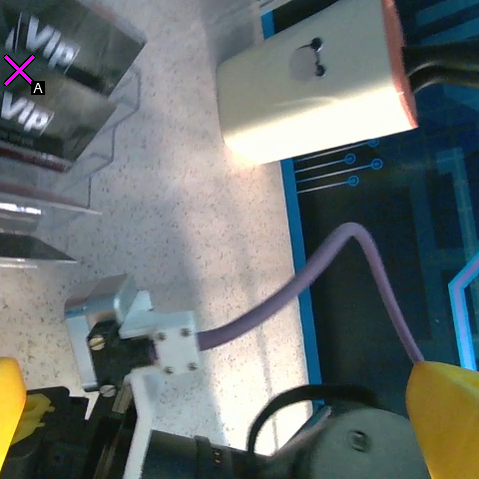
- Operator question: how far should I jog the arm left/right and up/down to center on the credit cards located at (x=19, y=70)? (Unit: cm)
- 8.7 cm to the left, then 6.2 cm up
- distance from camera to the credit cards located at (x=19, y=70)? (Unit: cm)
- ~17.0 cm
